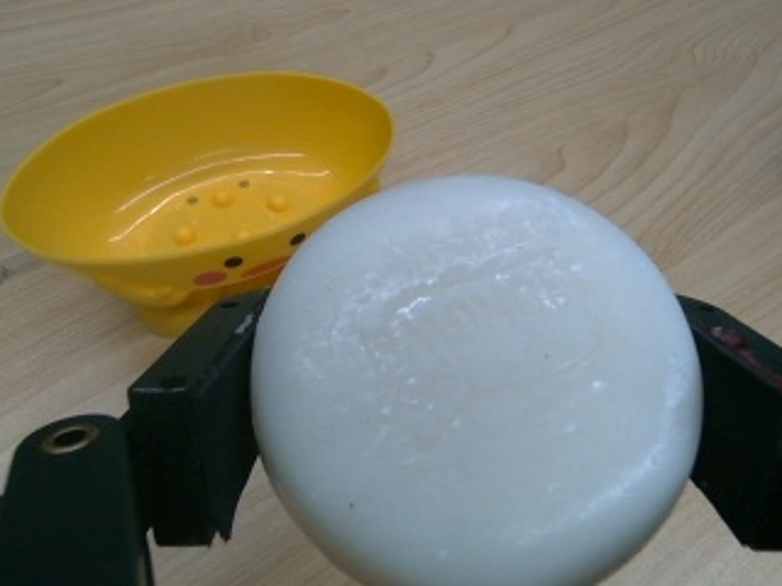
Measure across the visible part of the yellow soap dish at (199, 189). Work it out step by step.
Physical span: about 11.8 cm
Edges: (63, 265), (367, 92)
Apparent span = sqrt((367 - 63)^2 + (265 - 92)^2) = 350 px
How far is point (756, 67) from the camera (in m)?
0.35
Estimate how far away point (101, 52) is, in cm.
27.3
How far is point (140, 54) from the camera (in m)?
0.28
